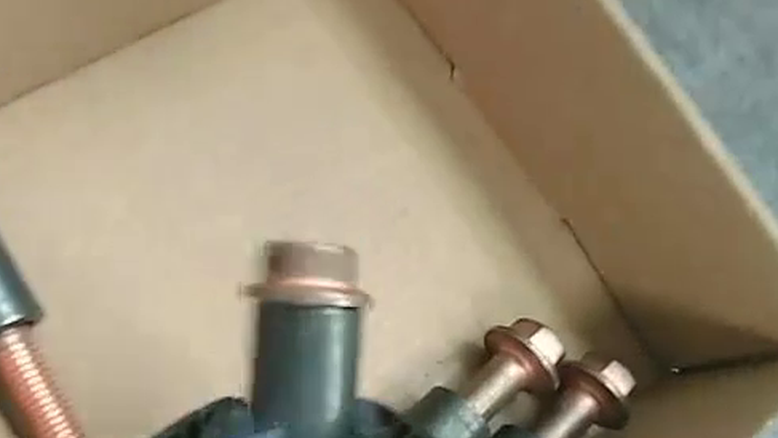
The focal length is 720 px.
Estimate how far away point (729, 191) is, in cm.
15.5
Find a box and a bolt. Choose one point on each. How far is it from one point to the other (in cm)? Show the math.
Box: at (173, 82), depth ≈ 18.1 cm
Bolt: at (599, 386), depth ≈ 17.3 cm
Offset across the image ≈ 12.8 cm
Depth offset = 18.1 - 17.3 = 0.8 cm
Total distance = √(offset across the image² + depth offset²) = √(12.8² + 0.8²) = 12.8 cm
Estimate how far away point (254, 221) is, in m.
0.179
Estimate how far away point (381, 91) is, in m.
0.197
